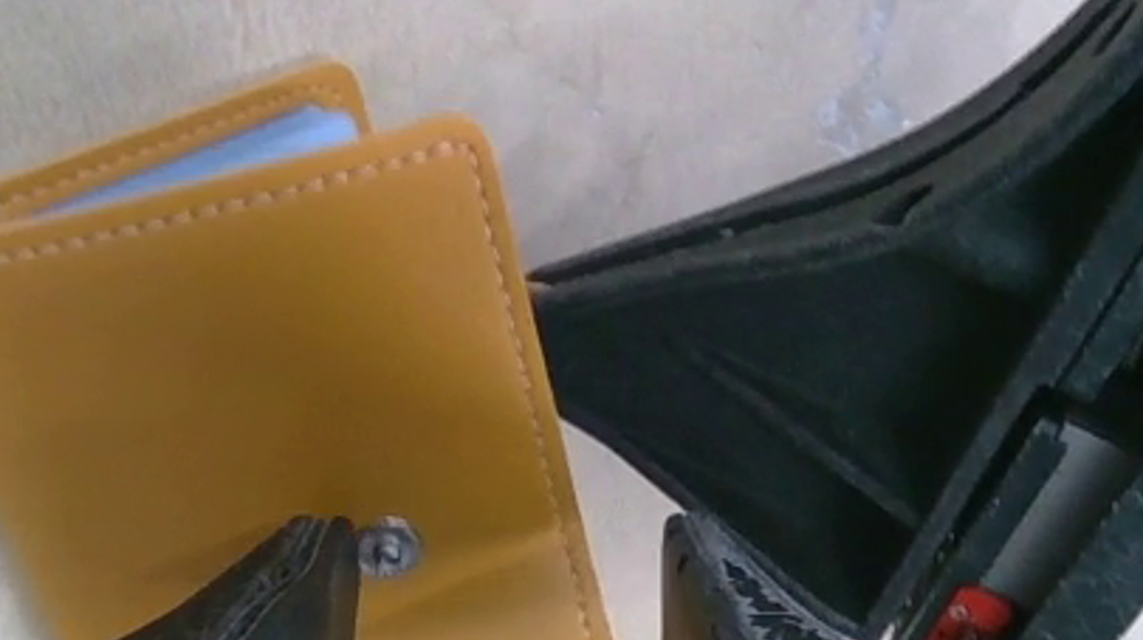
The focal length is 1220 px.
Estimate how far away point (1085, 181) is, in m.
0.143
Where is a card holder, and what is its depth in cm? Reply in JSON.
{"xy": [213, 311], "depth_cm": 14.0}
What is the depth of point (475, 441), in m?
0.149
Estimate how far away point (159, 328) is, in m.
0.140
